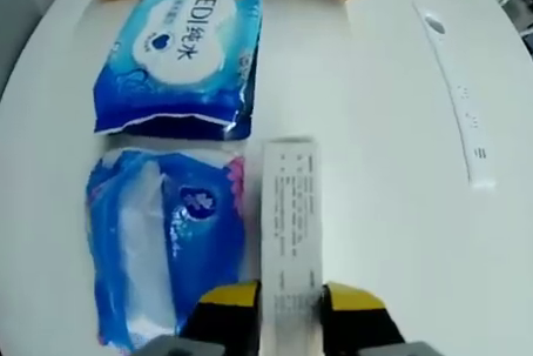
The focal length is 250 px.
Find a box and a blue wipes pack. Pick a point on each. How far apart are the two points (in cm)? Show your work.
Box: pixel (290, 188), depth ~ 11.5 cm
Blue wipes pack: pixel (176, 79), depth ~ 14.2 cm
Difference in the image plane ~ 10.0 cm
Depth difference = 14.2 - 11.5 = 2.7 cm
Distance = sqrt(difference in the image plane**2 + depth difference**2) = sqrt(10.0**2 + 2.7**2) = 10.4 cm
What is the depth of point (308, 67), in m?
0.210
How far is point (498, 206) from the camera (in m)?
0.232
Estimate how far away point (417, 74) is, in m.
0.245
